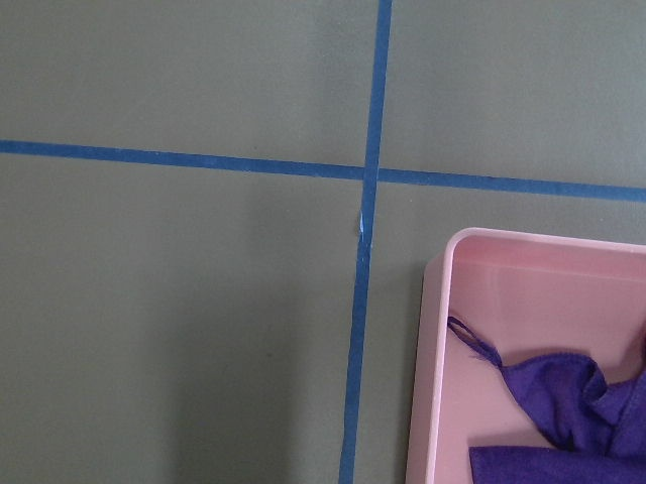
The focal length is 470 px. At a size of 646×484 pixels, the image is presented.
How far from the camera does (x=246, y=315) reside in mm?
341

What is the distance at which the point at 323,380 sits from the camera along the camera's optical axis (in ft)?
1.101

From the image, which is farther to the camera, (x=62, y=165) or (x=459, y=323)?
(x=62, y=165)

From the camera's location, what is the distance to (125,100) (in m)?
0.357

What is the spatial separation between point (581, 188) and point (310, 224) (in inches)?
7.91

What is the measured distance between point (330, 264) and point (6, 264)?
0.242m

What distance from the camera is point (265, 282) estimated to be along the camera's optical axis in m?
0.342

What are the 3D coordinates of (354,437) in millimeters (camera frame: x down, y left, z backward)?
(140, -22, -332)

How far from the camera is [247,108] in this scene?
13.91 inches

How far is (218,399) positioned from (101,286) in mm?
120

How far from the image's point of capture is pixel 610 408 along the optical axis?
12.51 inches

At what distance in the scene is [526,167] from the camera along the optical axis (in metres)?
0.344

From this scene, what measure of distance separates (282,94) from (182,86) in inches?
3.03

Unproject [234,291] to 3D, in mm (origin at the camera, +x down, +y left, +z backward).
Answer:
(38, 66, -342)

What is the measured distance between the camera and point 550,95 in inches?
13.71

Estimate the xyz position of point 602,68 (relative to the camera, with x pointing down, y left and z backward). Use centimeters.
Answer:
(-13.0, -20.8, -34.9)

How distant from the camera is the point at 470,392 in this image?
0.330 m

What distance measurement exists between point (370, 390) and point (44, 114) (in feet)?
1.057

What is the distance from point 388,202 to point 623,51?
211 millimetres

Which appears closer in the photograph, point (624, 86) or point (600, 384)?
point (600, 384)
